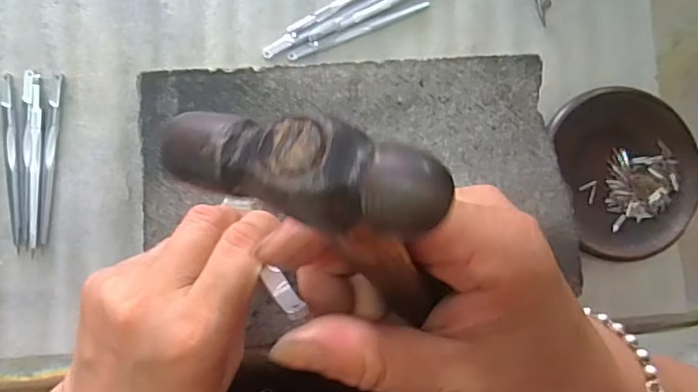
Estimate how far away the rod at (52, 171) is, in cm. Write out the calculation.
Endpoints: (57, 74), (42, 247)
Actual size ≈ 10.6 cm
Size in the image = √((57 − 42)² + (247 − 74)²) = 174 px
Focal length ≈ 540 px
Distance = focal length × actual size ÷ size in the image = 540 × 10.6 ÷ 174 = 32.9 cm
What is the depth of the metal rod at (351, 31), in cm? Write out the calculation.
Endpoints: (286, 59), (429, 1)
Actual size ≈ 10.1 cm
Size in the image = √((429 − 286)² + (59 − 1)²) = 154 px
Distance = focal length × actual size ÷ size in the image = 540 × 10.1 ÷ 154 = 35.4 cm
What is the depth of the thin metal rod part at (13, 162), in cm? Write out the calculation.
Endpoints: (7, 73), (16, 248)
Actual size ≈ 10.6 cm
Size in the image = √((16 − 7)² + (248 − 73)²) = 175 px
Distance = focal length × actual size ÷ size in the image = 540 × 10.6 ÷ 175 = 32.7 cm
